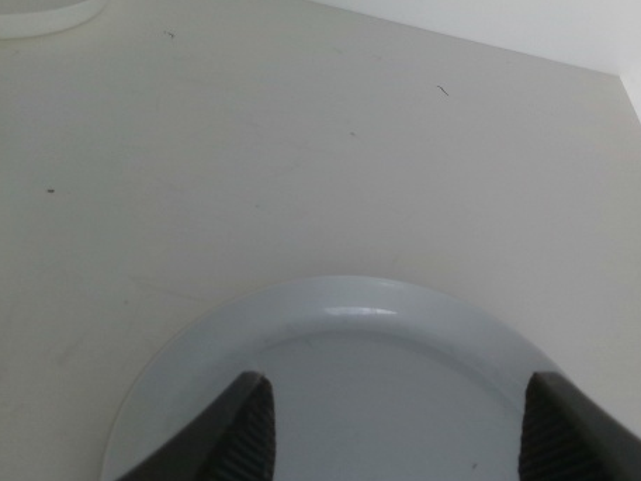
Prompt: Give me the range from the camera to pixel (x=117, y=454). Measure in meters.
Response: 0.222 metres

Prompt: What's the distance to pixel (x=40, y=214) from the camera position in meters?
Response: 0.328 metres

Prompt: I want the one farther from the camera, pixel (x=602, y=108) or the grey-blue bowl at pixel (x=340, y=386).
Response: pixel (x=602, y=108)

